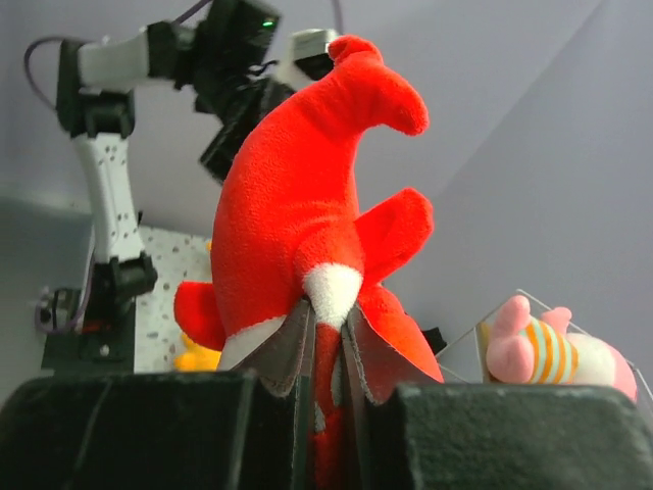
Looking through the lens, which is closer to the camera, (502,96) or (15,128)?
(15,128)

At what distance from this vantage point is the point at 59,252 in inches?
29.23

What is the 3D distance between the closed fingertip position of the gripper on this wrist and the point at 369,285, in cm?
1.6

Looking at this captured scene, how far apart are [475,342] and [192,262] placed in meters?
0.652

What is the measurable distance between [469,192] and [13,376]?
3.332 feet

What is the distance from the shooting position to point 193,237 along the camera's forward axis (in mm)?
971

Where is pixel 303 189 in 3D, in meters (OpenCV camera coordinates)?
(-0.012, -0.023, 0.153)

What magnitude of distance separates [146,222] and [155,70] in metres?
0.575

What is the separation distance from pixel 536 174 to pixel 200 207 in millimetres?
790

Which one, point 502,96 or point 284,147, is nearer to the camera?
point 284,147

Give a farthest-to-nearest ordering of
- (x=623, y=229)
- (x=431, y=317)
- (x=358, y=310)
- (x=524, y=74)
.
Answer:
(x=431, y=317) > (x=524, y=74) > (x=623, y=229) > (x=358, y=310)

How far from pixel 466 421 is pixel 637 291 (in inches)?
34.00

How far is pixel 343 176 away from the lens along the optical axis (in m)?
0.158

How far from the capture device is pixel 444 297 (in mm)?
1075

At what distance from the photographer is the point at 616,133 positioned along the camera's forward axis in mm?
784

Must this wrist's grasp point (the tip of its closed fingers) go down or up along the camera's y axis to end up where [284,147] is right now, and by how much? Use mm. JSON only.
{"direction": "up", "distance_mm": 58}

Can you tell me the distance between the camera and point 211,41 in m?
0.394

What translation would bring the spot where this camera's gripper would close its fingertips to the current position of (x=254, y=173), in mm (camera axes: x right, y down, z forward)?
(-29, -48, 3)

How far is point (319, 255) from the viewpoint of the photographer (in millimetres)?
139

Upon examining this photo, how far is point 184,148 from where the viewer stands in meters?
0.841

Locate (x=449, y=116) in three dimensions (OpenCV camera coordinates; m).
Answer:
(0.277, -0.324, 0.965)

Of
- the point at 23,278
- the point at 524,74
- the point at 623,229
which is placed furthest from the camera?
the point at 524,74

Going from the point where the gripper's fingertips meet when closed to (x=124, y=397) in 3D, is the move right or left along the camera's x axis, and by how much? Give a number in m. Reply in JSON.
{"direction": "left", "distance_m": 0.016}

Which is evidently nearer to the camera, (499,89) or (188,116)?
(188,116)

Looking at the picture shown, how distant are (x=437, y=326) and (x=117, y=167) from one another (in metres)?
0.835

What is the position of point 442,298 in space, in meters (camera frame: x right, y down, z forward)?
(0.289, 0.127, 1.077)

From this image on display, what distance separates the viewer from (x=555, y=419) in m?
0.032
